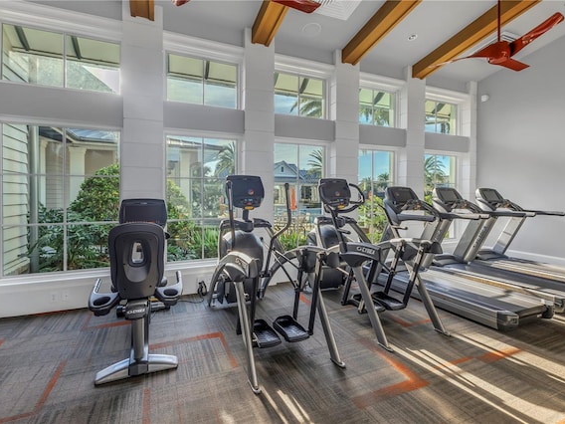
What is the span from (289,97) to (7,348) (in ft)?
17.1

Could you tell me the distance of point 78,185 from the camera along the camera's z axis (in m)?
4.10

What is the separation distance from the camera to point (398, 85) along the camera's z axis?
6.34 m

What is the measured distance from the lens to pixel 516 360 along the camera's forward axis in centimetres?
269

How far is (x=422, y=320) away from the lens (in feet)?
11.6

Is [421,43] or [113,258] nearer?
[113,258]

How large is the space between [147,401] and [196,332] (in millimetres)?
1084

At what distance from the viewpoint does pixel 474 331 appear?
326 centimetres

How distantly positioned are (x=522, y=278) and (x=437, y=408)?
3.61 metres

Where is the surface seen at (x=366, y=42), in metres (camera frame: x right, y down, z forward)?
(1.46, -2.94, 5.11)

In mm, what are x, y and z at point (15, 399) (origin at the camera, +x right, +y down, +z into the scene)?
(-1983, 1391, 2183)

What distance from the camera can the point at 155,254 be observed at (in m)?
2.34

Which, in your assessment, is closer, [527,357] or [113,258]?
[113,258]

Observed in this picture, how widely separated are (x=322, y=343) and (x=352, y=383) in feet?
2.15

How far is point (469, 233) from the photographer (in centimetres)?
556

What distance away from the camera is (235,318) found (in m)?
3.59

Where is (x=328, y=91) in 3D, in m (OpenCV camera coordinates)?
(0.90, -2.35, 5.73)

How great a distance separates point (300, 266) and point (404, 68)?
5.50m

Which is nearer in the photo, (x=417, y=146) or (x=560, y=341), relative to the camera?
(x=560, y=341)

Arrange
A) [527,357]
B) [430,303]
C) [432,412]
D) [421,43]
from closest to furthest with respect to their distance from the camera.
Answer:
[432,412] → [527,357] → [430,303] → [421,43]

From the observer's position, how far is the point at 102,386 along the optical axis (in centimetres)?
233

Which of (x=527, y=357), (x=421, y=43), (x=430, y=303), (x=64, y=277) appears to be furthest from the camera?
(x=421, y=43)

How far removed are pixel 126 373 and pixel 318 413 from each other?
1.57 meters
